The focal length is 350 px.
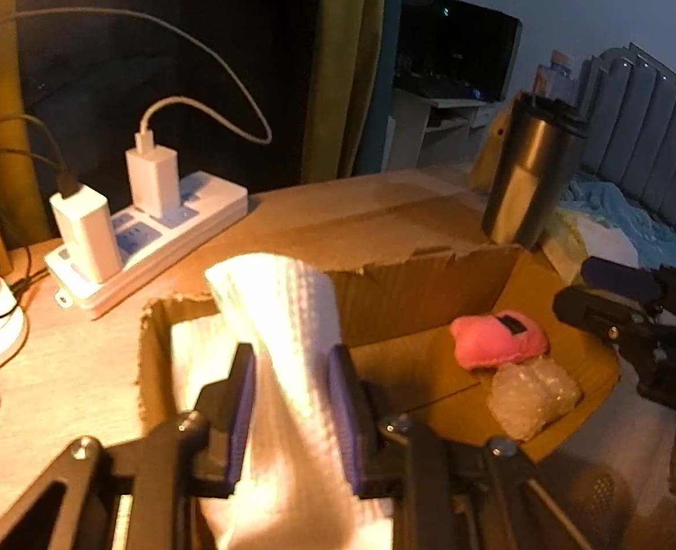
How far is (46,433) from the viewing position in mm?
138

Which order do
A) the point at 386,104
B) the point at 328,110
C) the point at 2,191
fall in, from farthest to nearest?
the point at 386,104 → the point at 328,110 → the point at 2,191

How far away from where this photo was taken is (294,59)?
0.742 metres

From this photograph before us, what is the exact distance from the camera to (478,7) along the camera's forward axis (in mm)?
1207

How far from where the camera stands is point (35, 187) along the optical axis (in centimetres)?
27.6

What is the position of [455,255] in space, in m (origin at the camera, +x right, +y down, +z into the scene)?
(0.076, -0.012, 0.218)

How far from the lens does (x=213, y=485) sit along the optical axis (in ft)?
0.203

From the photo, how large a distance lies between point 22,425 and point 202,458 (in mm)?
180

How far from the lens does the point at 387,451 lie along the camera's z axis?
2.93 inches

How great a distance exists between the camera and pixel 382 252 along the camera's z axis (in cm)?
32.9

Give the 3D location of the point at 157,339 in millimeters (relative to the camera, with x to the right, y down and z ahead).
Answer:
(-85, 31, 150)

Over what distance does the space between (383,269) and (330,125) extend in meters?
0.713

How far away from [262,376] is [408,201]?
13.40 inches

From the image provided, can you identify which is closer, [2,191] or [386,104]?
[2,191]

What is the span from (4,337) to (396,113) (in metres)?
1.144

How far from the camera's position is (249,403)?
95mm

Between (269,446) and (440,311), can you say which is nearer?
(269,446)

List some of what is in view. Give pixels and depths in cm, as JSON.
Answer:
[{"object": "white cloth", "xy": [291, 414], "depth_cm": 10.5}]
